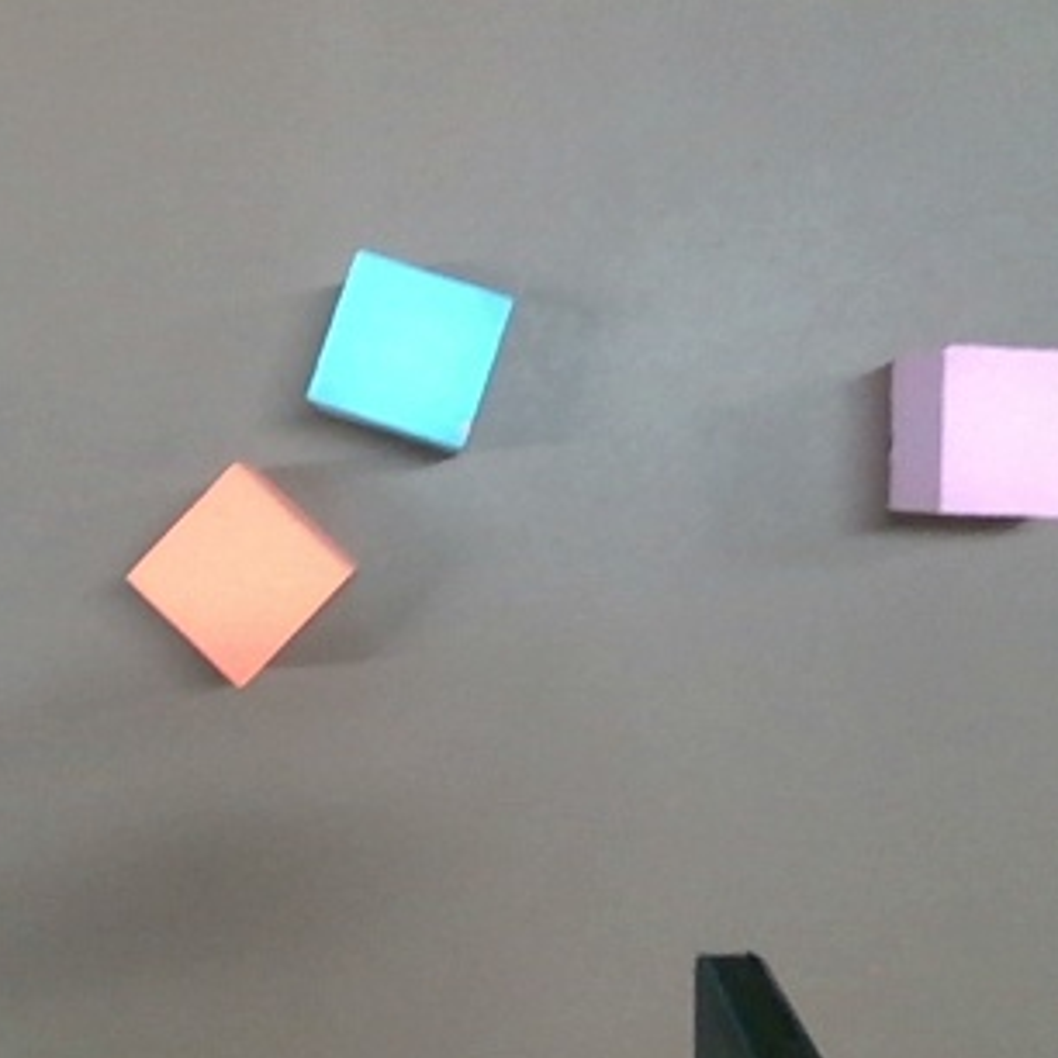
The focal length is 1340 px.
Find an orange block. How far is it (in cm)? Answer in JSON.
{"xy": [243, 572], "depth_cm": 49.3}
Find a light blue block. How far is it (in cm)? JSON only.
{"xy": [413, 347], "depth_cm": 49.6}
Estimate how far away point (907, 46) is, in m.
0.55
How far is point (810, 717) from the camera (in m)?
0.55
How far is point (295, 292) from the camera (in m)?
0.56
